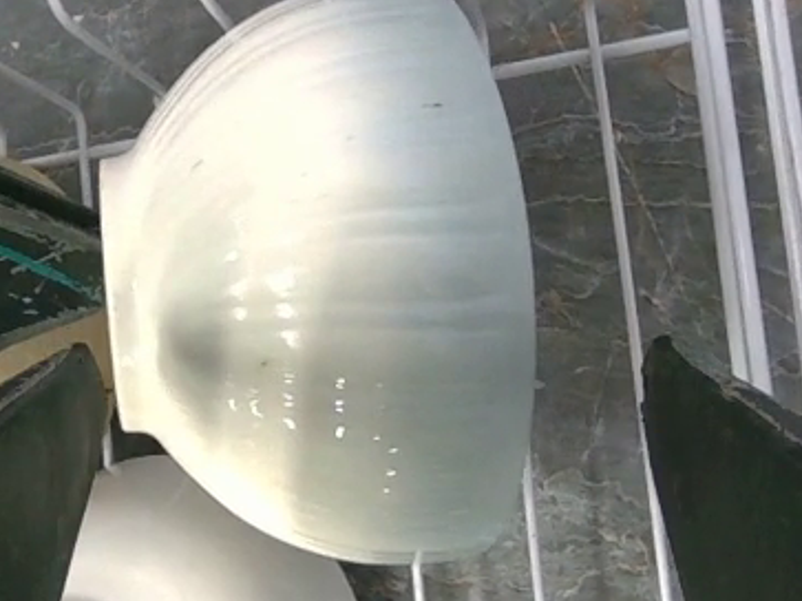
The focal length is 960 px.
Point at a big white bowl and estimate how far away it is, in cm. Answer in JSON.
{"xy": [310, 199], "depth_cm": 15.8}
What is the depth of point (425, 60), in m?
0.166
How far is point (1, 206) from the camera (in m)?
0.184
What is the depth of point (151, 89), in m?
0.302
